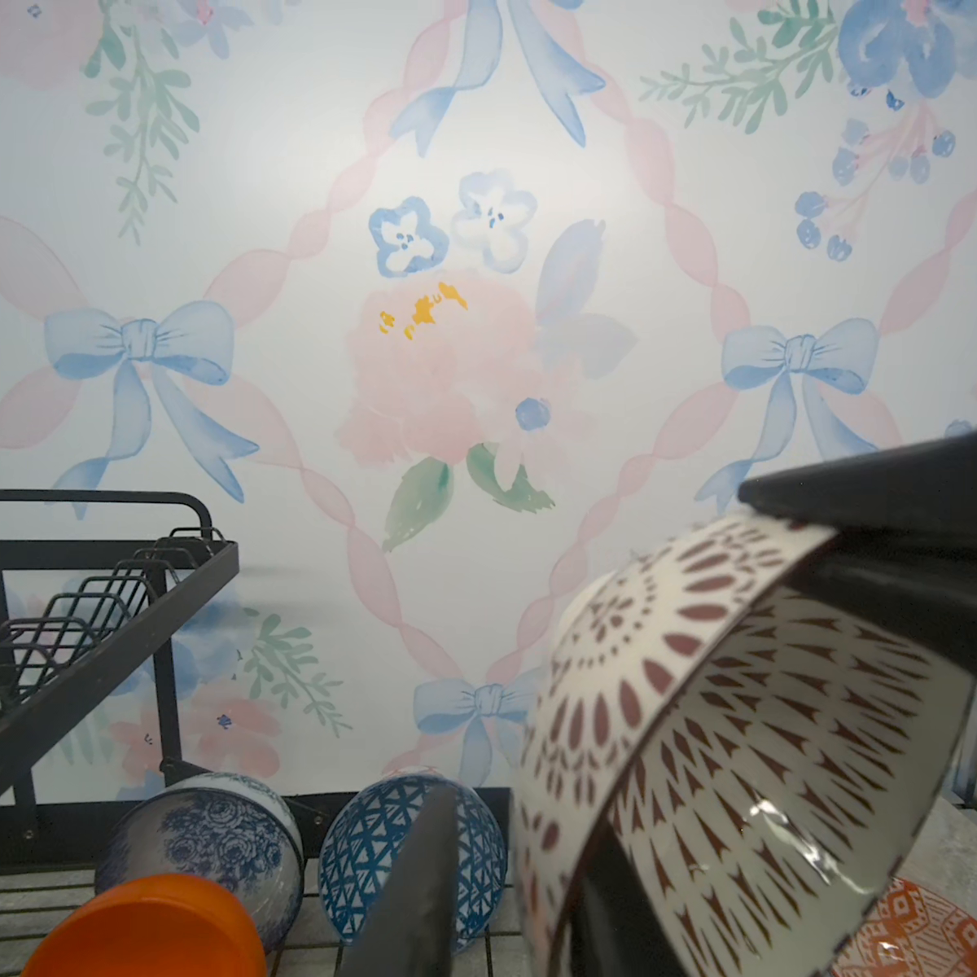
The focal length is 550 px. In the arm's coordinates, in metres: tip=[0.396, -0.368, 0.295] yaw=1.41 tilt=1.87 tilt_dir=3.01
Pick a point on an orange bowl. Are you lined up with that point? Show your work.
Orange bowl: pixel (166, 924)
Going straight down, the gripper lands at: (505, 819)
Offset right in the picture ≈ -0.160 m
Offset up in the picture ≈ 0.163 m, ignoring height (the point only appears below the landing spot because of the viewpoint)
Picture right, in the arm's axes = (cos(yaw), sin(yaw)) = (cos(1.41), sin(1.41)) = (0.160, 0.987)
Picture up, in the arm's axes = (-sin(yaw), cos(yaw)) = (-0.987, 0.160)
Move = offset right · picture right + offset up · picture up = -0.160 · (0.160, 0.987) + 0.163 · (-0.987, 0.160) = (-0.186, -0.132) m
Goal = tip + move = (0.396, -0.368) + (-0.186, -0.132) = (0.210, -0.500) m
Length of the move = √((-0.186)² + (-0.132)²) = 0.228 m
Lined up (within 0.02 m)? 0.228 ≥ 0.02, so no
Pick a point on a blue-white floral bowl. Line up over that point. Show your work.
Blue-white floral bowl: pixel (215, 829)
Going straight down, the gripper lands at: (505, 819)
Offset right in the picture ≈ -0.180 m
Offset up in the picture ≈ 0.250 m
Picture right, in the arm's axes = (cos(yaw), sin(yaw)) = (cos(1.41), sin(1.41)) = (0.160, 0.987)
Picture up, in the arm's axes = (-sin(yaw), cos(yaw)) = (-0.987, 0.160)
Move = offset right · picture right + offset up · picture up = -0.180 · (0.160, 0.987) + 0.250 · (-0.987, 0.160) = (-0.276, -0.138) m
Goal = tip + move = (0.396, -0.368) + (-0.276, -0.138) = (0.120, -0.506) m
Length of the move = √((-0.276)² + (-0.138)²) = 0.309 m
Lined up to begin with (within 0.02 m)? 0.309 ≥ 0.02, so no
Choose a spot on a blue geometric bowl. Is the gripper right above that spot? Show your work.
Blue geometric bowl: pixel (361, 846)
Going straight down, the gripper lands at: (505, 819)
Offset right in the picture ≈ -0.081 m
Offset up in the picture ≈ 0.251 m, ignoring height (the point only appears below the landing spot because of the viewpoint)
Picture right, in the arm's axes = (cos(yaw), sin(yaw)) = (cos(1.41), sin(1.41)) = (0.160, 0.987)
Picture up, in the arm's axes = (-sin(yaw), cos(yaw)) = (-0.987, 0.160)
Move = offset right · picture right + offset up · picture up = -0.081 · (0.160, 0.987) + 0.251 · (-0.987, 0.160) = (-0.261, -0.040) m
Goal = tip + move = (0.396, -0.368) + (-0.261, -0.040) = (0.135, -0.408) m
Length of the move = √((-0.261)² + (-0.040)²) = 0.264 m
Lined up (within 0.02 m)? 0.264 ≥ 0.02, so no
